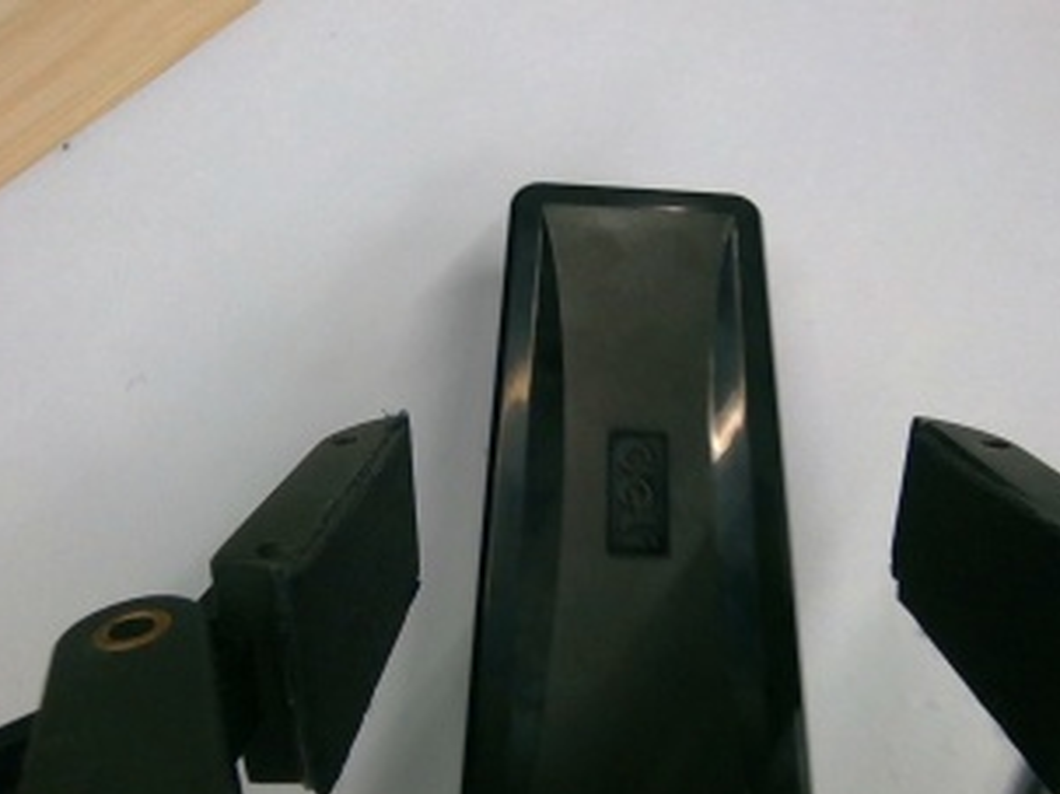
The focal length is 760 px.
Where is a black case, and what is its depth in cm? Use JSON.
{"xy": [638, 526], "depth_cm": 12.1}
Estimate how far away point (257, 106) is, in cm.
18.8
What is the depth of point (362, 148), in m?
0.184
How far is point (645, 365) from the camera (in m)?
0.132
